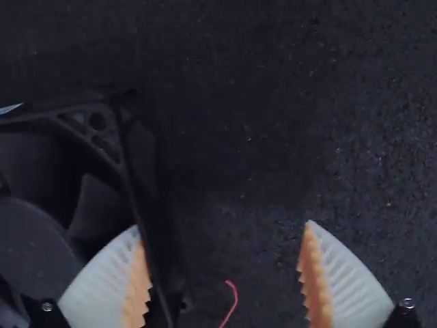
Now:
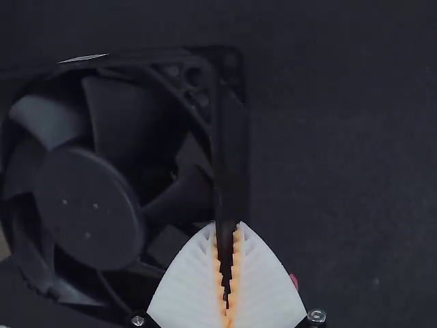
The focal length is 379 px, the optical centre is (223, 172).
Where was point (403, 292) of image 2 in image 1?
out of view
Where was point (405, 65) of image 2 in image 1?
[344, 196]
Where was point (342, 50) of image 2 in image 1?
[208, 165]
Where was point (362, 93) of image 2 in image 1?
[241, 244]
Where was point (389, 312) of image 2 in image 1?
out of view
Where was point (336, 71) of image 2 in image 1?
[191, 205]
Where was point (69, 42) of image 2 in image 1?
out of view
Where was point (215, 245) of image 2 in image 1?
moved
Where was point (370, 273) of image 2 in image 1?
out of view
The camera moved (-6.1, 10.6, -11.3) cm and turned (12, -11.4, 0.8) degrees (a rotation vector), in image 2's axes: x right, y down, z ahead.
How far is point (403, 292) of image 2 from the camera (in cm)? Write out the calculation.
In image 1: out of view, so can't triangulate
Estimated depth ≈ 25.2 cm
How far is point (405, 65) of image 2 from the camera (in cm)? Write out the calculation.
In image 1: (344, 196)
Lens distortion: too large to triangulate
Estimated depth ≈ 22.2 cm
